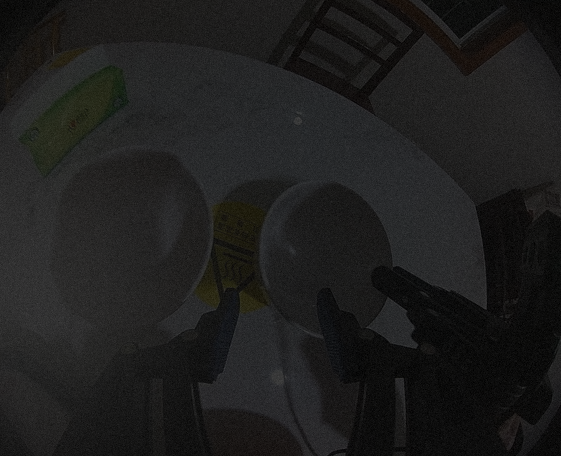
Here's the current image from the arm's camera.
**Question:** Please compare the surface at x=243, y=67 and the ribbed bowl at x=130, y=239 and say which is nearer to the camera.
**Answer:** the ribbed bowl at x=130, y=239

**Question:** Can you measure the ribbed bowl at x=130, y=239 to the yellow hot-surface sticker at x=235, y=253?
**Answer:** 9.2 centimetres

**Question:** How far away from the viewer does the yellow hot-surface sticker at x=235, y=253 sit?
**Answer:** 18.1 centimetres

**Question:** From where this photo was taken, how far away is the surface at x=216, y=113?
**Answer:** 21.3 centimetres

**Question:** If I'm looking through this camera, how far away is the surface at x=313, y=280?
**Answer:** 19.3 centimetres

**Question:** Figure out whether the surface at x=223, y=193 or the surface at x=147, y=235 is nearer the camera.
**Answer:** the surface at x=147, y=235

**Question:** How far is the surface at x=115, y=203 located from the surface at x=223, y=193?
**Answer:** 9.9 centimetres

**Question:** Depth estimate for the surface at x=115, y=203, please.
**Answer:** 12.9 centimetres

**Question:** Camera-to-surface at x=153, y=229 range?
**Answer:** 15.7 centimetres

